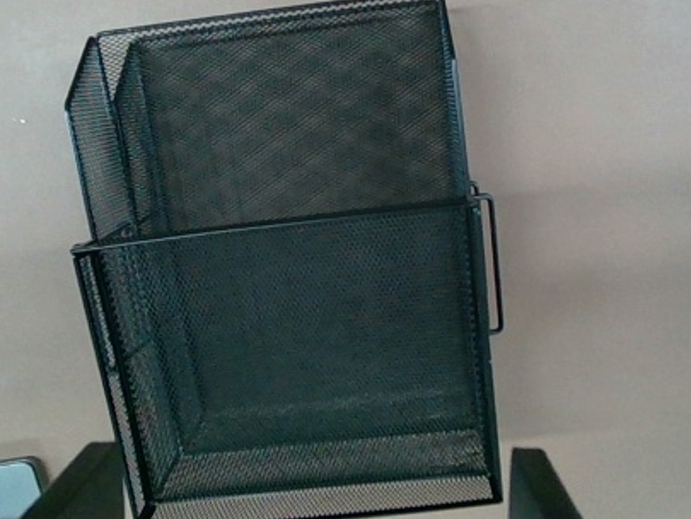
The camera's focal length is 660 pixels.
Question: camera-to-point at (464, 415) minus camera-to-point at (118, 400) in inches? Format: JSON
Answer: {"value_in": 4.4}

Question: What's the distance from my viewpoint to the point at (169, 338) in inches? Format: JSON
Answer: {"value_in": 21.3}

Question: Tell me the distance between the point at (429, 373) and the point at (169, 338). Answer in inches. Format: JSON
Answer: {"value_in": 8.6}

Question: Under 10 in from the camera, the point at (621, 89)? Format: JSON
Answer: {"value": false}

Question: How much distance separates the camera from the point at (475, 110) in inches? Format: JSON
Answer: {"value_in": 20.3}

Question: At what distance from the camera does the point at (176, 407) appear in inches? Format: JSON
Answer: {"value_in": 21.5}

Question: Please report the distance between the lens and the point at (429, 373). Answer in inches. Format: JSON
Answer: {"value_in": 22.4}

Question: Determine the distance from the point at (621, 89) to the point at (176, 407). Answer in inches. Format: JSON
Answer: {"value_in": 17.2}

